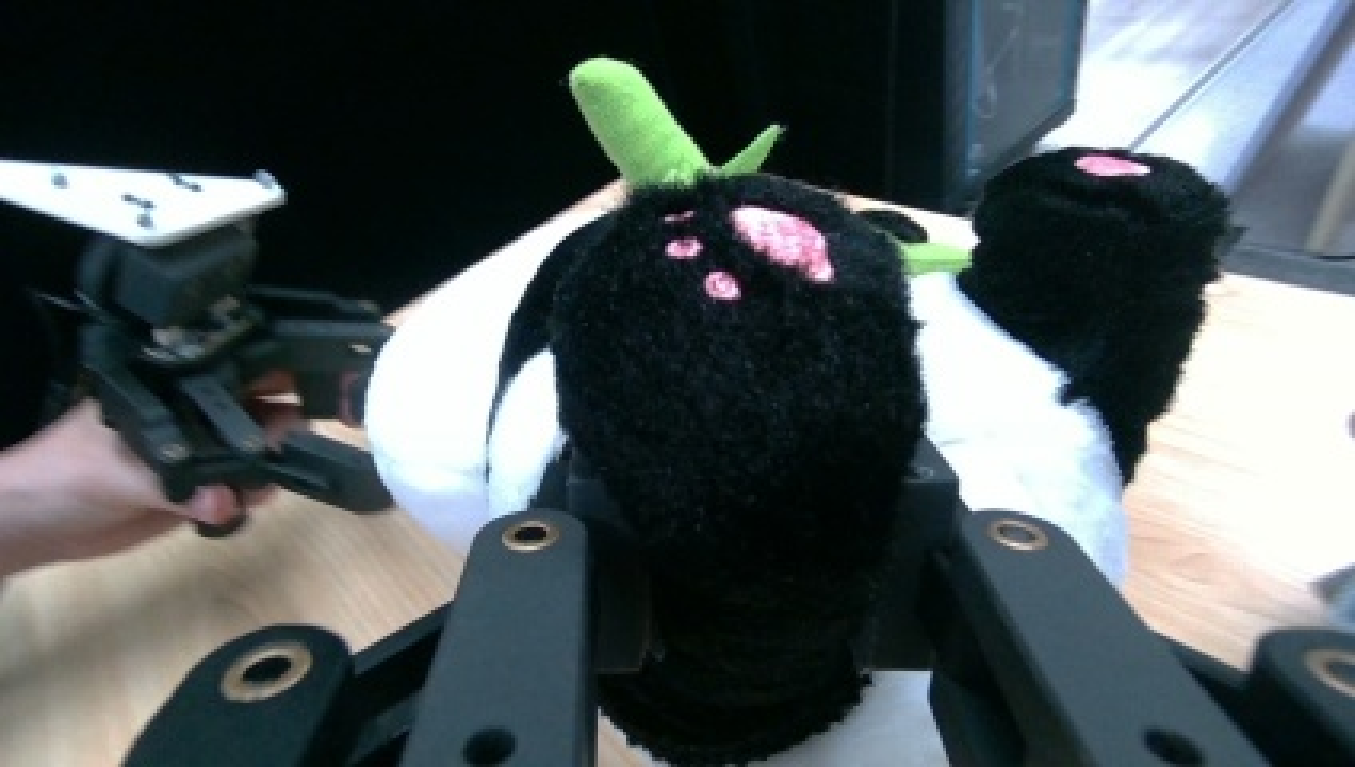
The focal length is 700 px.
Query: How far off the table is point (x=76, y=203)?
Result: 19.8cm.
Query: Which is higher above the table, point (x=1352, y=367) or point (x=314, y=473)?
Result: Point (x=314, y=473).
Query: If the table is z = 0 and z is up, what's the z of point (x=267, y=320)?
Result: 12.6cm.
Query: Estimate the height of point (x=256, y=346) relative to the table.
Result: 12.3cm.
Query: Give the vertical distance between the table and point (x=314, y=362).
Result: 10.6cm.
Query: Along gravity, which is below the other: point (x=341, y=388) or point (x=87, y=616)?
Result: Point (x=87, y=616).
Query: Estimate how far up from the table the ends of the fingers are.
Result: 17.0cm.
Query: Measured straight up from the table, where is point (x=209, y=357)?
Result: 13.4cm.
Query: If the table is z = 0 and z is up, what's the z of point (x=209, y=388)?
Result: 12.9cm.
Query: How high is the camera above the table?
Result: 24.9cm.
